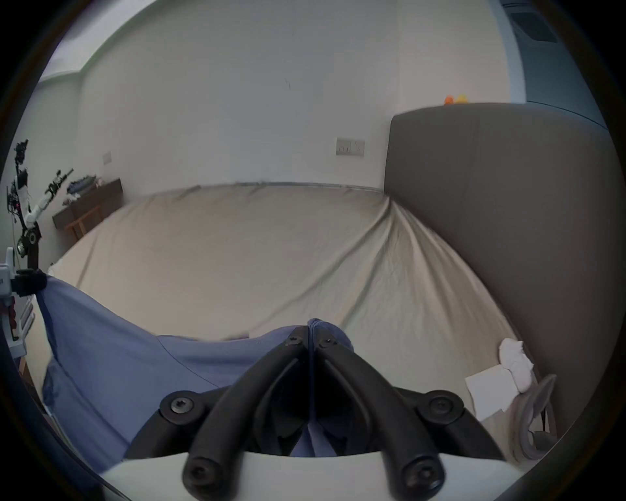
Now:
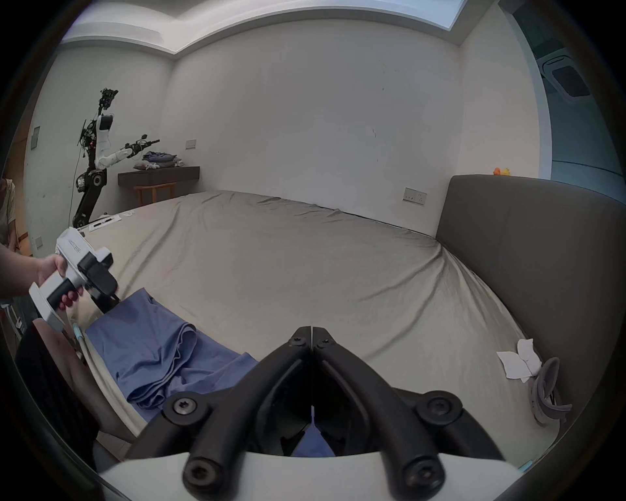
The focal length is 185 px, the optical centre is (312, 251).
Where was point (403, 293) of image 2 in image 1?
[315, 304]
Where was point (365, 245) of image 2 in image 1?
[280, 227]
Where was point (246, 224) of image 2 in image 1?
[149, 241]
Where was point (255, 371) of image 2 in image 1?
on the gripper
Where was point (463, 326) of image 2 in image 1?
[413, 343]
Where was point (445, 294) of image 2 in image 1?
[388, 285]
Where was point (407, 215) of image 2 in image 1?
[345, 170]
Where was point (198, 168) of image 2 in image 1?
[118, 181]
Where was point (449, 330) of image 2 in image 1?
[386, 360]
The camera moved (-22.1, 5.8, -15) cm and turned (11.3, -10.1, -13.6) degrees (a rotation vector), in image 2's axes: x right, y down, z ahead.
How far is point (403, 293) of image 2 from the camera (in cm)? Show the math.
In image 1: (315, 304)
Lens distortion: too large to triangulate
Depth by eye: about 47.2 cm
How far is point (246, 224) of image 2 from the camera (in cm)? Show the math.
In image 1: (149, 241)
Lens distortion: too large to triangulate
Depth by eye: about 79.5 cm
